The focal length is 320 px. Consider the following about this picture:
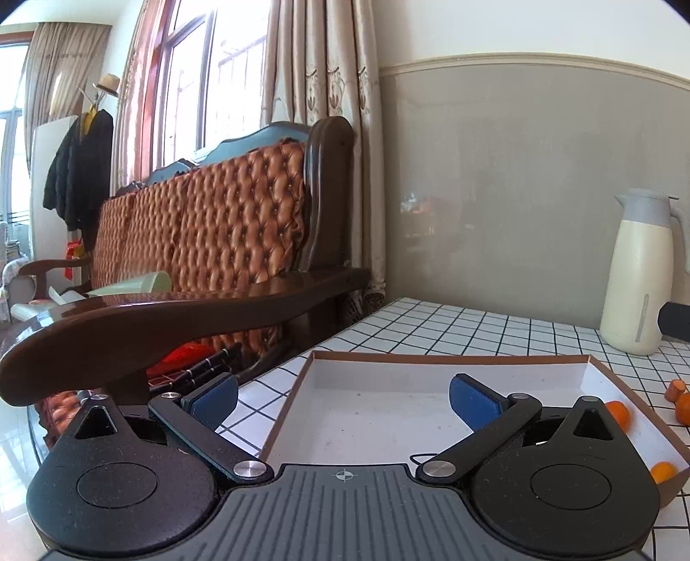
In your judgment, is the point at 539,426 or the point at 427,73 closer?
the point at 539,426

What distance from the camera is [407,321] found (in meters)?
0.558

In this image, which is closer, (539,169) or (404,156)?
(539,169)

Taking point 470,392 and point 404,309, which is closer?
point 470,392

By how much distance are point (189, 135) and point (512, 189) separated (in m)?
1.554

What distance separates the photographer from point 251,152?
0.735 meters

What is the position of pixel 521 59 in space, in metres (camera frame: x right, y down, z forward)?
(0.369, -0.499, 0.458)

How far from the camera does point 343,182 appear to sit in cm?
65.7

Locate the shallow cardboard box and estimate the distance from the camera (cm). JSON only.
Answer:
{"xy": [453, 362], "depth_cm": 31.7}

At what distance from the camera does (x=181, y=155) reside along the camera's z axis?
4.794 feet

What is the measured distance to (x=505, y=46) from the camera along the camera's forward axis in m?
0.475

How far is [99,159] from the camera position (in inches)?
56.47

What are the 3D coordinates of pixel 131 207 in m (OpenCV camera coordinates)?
(-0.939, -0.398, 1.149)

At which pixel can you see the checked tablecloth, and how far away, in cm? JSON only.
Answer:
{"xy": [475, 328], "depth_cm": 51.5}

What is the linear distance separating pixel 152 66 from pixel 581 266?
223.9cm

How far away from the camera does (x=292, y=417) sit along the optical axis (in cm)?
24.7

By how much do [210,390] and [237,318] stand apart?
309 mm

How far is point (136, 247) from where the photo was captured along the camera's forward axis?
102.4 centimetres

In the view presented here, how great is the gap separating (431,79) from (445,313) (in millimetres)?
516
